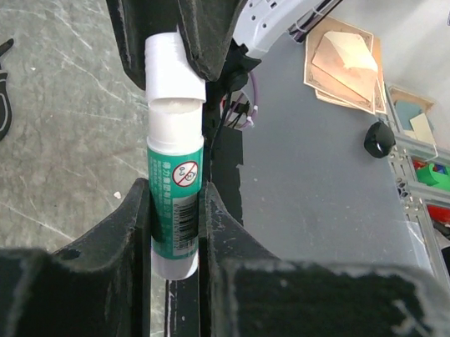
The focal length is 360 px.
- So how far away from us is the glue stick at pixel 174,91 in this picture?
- around 10.8 centimetres
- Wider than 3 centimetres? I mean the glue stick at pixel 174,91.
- no
